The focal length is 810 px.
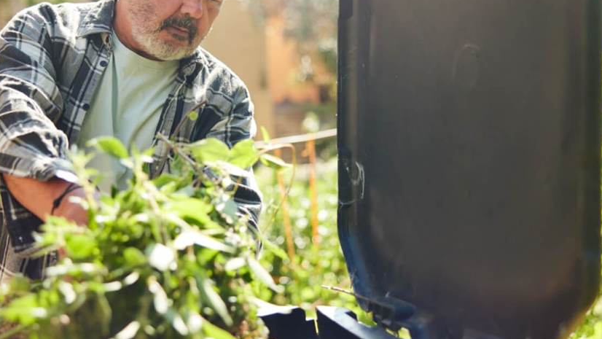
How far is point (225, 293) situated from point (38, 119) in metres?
0.61

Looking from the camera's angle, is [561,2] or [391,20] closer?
[561,2]

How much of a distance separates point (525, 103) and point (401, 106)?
33cm

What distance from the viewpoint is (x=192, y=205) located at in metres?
1.17

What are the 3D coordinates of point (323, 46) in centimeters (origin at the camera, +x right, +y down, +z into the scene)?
(81, -437, 2887)

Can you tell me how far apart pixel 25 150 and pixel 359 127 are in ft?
2.25

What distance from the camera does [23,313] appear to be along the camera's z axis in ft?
3.27

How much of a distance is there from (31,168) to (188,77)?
80 cm

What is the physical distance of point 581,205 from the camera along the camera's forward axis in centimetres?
129

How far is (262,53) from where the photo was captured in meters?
27.0

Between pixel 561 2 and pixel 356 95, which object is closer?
pixel 561 2

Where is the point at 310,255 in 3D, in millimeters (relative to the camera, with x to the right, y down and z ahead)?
(55, 523, 4955)

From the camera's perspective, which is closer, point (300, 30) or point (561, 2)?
point (561, 2)

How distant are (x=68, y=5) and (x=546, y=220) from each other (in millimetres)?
1383

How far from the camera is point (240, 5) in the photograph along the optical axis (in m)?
26.4

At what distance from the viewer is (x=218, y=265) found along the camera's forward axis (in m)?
1.22

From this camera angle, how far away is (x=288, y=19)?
28.0 m

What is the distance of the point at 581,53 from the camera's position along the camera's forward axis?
1283 millimetres

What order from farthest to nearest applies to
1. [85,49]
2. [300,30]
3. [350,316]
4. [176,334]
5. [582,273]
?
[300,30]
[85,49]
[350,316]
[582,273]
[176,334]

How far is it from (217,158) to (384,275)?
0.53 m

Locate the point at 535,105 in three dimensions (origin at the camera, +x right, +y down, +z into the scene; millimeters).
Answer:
(382, -105, 1341)

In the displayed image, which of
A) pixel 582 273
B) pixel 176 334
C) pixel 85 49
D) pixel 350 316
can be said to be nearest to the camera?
pixel 176 334

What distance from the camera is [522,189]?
4.45 ft
